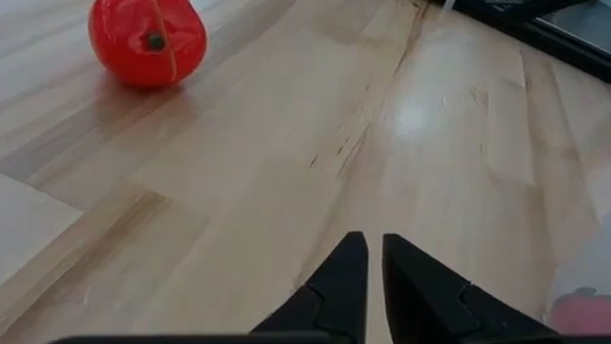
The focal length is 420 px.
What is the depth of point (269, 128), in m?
0.255
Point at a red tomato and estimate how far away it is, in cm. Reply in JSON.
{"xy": [147, 30], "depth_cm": 21.2}
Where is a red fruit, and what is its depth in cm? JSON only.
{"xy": [584, 315], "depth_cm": 18.3}
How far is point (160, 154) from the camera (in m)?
0.211
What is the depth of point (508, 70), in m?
0.474
